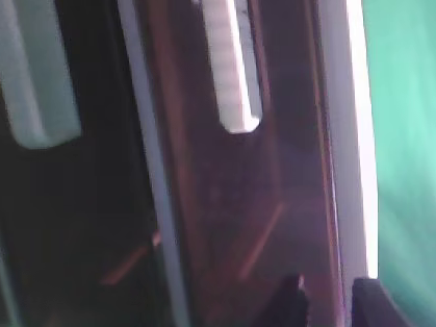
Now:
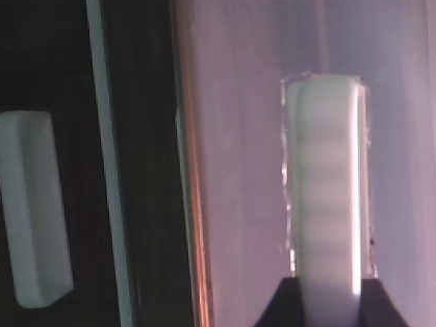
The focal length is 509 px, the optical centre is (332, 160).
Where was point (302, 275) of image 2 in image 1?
moved
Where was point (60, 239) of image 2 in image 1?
out of view
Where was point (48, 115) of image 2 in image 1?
out of view
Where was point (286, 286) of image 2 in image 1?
on the gripper
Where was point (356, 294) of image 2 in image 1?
on the gripper
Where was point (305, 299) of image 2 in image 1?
on the gripper
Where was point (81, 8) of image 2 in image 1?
out of view
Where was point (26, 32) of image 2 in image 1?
out of view
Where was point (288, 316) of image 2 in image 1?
on the gripper
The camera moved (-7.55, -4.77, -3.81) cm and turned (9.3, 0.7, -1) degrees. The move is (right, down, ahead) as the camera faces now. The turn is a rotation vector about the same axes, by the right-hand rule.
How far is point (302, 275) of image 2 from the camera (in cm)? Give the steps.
Same point in image 1: it moved, so can't triangulate
Estimated depth ≈ 10.4 cm
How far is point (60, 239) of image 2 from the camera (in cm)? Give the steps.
Same point in image 1: out of view, so can't triangulate
Estimated depth ≈ 32.5 cm
